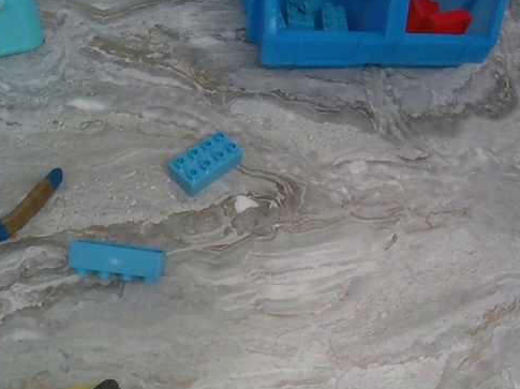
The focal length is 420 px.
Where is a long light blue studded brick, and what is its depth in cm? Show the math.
Position in the image: (91, 256)
Edge pixels: (69, 256), (164, 266)
Span in the image = sqrt((164 - 69)**2 + (266 - 256)**2) = 96 px
Actual span ~ 6.7 cm
Depth = focal length * actual span / span in the image = 420 * 6.7 / 96 = 29.3 cm
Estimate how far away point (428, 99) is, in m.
0.533
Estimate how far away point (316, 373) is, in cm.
34.2
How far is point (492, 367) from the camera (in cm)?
38.6
